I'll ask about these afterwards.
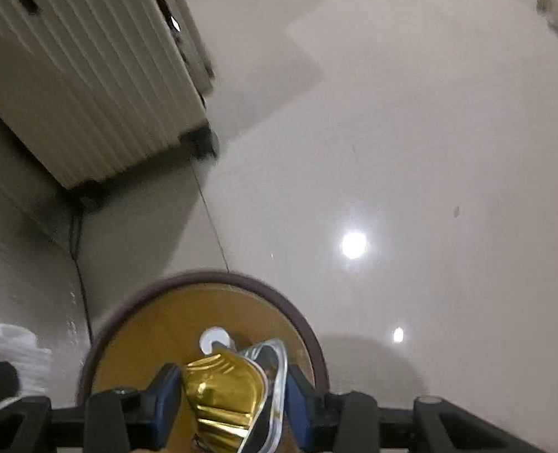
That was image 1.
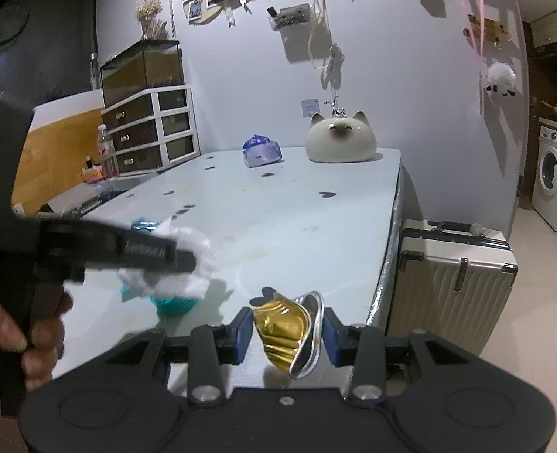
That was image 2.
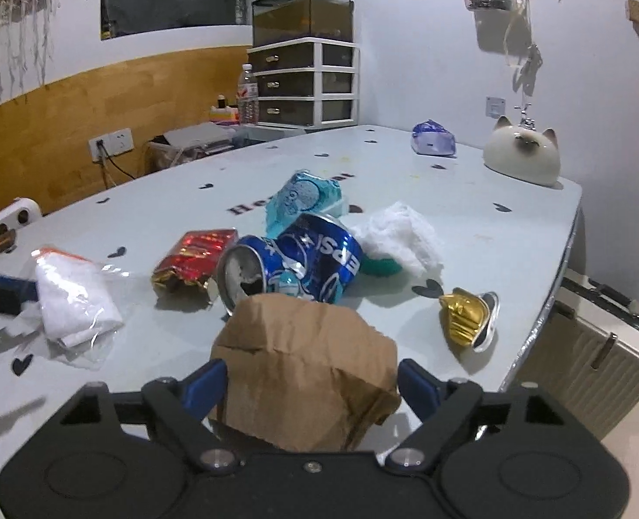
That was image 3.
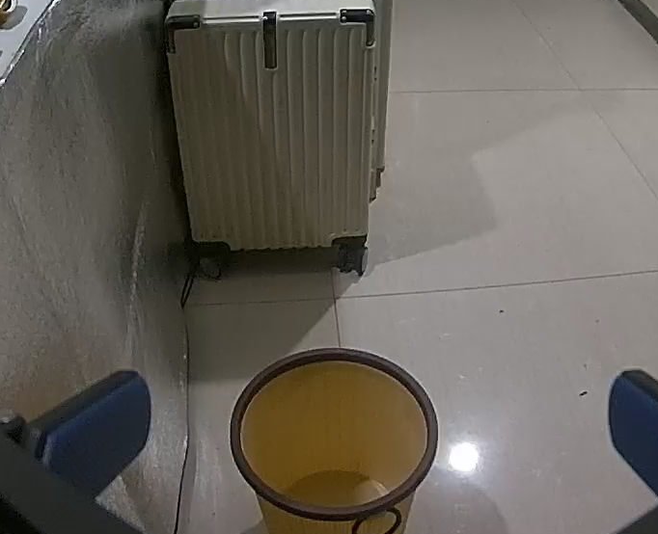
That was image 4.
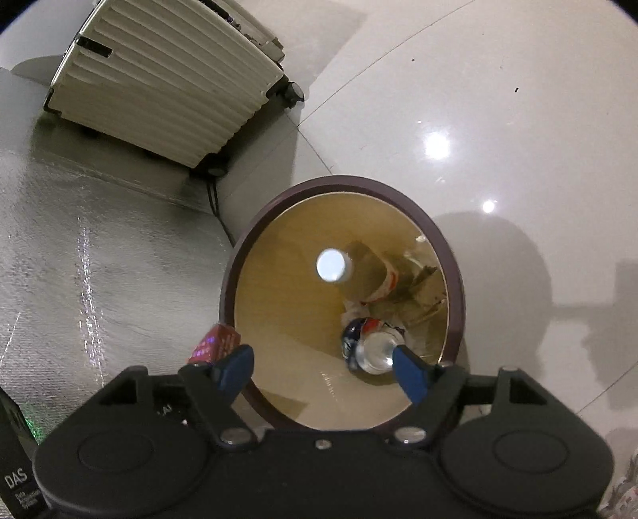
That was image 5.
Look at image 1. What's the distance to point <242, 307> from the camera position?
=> 16.1 in.
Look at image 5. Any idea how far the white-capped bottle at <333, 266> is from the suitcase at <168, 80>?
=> 20.9 in.
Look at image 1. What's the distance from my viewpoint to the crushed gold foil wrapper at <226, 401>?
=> 4.9 in.
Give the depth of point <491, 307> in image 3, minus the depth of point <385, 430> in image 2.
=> 6.1 in.
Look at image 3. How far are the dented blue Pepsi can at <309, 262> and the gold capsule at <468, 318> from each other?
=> 4.5 in.
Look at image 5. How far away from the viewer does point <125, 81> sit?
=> 15.2 in.
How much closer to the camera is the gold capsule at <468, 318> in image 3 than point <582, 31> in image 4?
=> 83.3 in.
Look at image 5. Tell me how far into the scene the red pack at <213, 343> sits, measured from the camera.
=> 8.5 in.
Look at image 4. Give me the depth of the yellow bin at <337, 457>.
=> 41.1 in.
